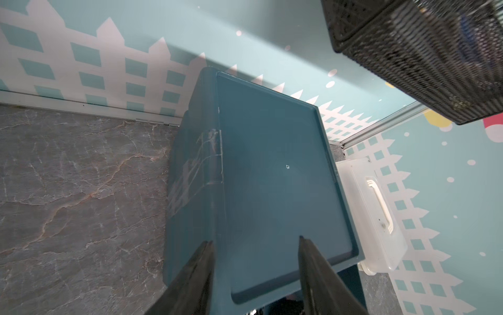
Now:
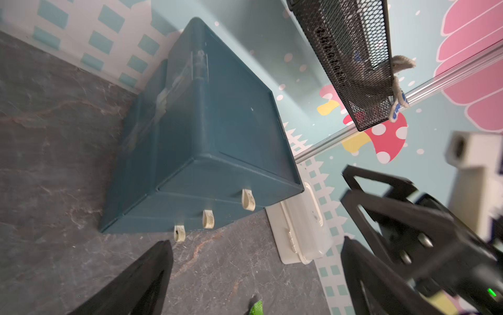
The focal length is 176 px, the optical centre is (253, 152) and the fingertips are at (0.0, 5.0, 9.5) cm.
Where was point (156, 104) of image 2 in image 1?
[183, 176]
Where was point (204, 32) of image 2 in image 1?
[217, 88]
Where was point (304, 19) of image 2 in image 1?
[362, 54]
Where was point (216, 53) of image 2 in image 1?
[235, 105]
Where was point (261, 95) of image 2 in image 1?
[303, 119]
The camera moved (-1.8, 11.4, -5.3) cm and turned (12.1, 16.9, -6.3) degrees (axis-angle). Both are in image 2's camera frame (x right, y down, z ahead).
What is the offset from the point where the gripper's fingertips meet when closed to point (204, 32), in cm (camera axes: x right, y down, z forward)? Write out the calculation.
Match in image 1: (217, 88)
Lens distortion: small
Without the rotation = (217, 88) rotated by (-12.1, -16.9, 6.3) degrees = (167, 117)
Parallax in y = 117 - 32 = 85 px
Pixels from centre = 117 - 152 = -35 px
Depth = (focal length * move down - pixels from centre * move ahead) / parallax = (176 * 11.4 - (-35) * (-5.3)) / 85 = (2006.4 - 185.5) / 85 = 1820.9 / 85 = 21.4 cm
Right of the camera: about -6.1 cm
Down from the camera: about -13.7 cm
Offset = (right, down, depth) - fingertips = (-6.1, -13.7, 21.4) - (0.0, 5.0, 9.5) = (-6.1, -18.7, 11.9) cm
Between the fingers? no
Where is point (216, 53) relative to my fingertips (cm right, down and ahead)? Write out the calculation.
Match in image 1: (235, 105)
Lens distortion: small
Without the rotation = (235, 105) rotated by (-12.1, -16.9, 6.3) degrees = (184, 137)
Parallax in y = 137 - 53 = 84 px
Pixels from centre = 137 - 152 = -15 px
Depth = (focal length * move down - pixels from centre * move ahead) / parallax = (176 * 11.4 - (-15) * (-5.3)) / 84 = (2006.4 - 79.5) / 84 = 1926.9 / 84 = 22.9 cm
Right of the camera: about -5.0 cm
Down from the camera: about -12.0 cm
Offset = (right, down, depth) - fingertips = (-5.0, -12.0, 22.9) - (0.0, 5.0, 9.5) = (-5.0, -17.0, 13.4) cm
Between the fingers? no
